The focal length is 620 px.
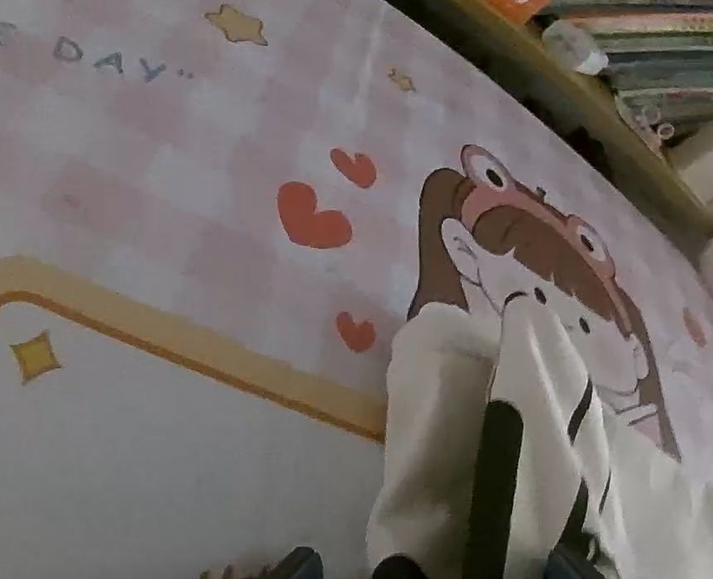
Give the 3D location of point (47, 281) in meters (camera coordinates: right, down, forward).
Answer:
(-0.087, -0.006, 0.159)

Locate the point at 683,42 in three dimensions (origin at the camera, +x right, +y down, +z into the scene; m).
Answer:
(0.281, -0.239, 0.474)

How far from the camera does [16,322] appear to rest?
0.147 meters

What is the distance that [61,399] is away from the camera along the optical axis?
0.143 metres

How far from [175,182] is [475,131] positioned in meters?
0.221

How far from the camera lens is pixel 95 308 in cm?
16.3

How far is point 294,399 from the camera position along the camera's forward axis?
0.185 metres

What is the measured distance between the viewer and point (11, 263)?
6.09 inches

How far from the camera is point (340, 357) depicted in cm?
20.6

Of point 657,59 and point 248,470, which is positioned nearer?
point 248,470

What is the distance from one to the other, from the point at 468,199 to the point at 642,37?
312 mm

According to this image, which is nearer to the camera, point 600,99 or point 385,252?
point 385,252

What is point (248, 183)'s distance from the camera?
0.227 metres

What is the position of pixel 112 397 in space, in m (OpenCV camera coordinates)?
(-0.064, 0.026, 0.152)

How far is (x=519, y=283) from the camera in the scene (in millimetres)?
301

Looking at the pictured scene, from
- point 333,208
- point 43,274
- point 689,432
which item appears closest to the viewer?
point 43,274

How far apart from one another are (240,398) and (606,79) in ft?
1.579

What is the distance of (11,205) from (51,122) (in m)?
0.040

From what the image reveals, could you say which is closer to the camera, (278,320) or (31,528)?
(31,528)

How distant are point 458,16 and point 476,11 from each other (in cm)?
4.5

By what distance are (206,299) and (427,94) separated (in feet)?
0.747

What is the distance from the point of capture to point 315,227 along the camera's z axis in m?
0.234

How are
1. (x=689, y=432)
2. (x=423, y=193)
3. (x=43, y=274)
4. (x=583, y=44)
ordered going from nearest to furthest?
(x=43, y=274) → (x=423, y=193) → (x=689, y=432) → (x=583, y=44)
